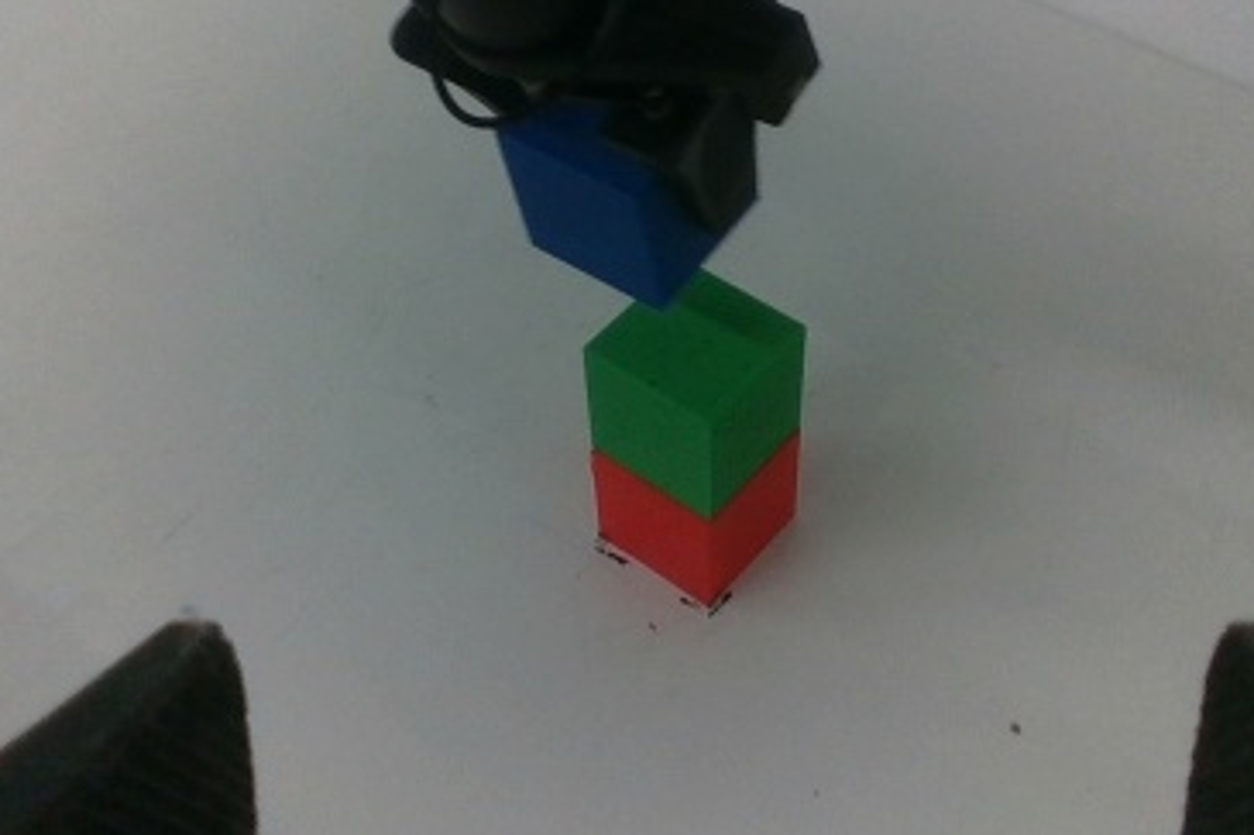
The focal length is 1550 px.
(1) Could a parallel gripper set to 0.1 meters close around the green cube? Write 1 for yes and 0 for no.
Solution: 1
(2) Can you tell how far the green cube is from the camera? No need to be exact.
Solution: 0.47 meters
